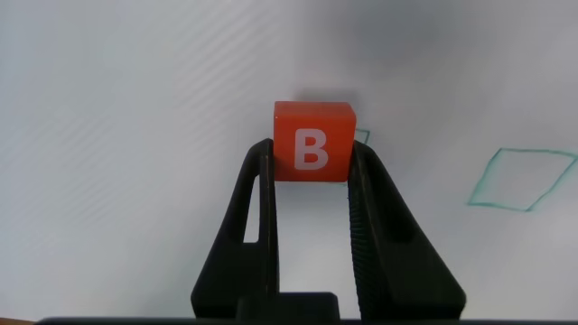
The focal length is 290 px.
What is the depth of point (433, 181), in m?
0.167
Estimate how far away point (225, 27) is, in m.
0.129
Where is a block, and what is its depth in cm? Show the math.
Pixel: (313, 134)
Endpoints: (273, 141), (352, 142)
Span in pixels = sqrt((352 - 273)^2 + (142 - 141)^2) = 79 px
True span: about 3.0 cm
Depth = focal length * true span / span in pixels = 290 * 3.0 / 79 = 11.0 cm
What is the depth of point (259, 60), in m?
0.136
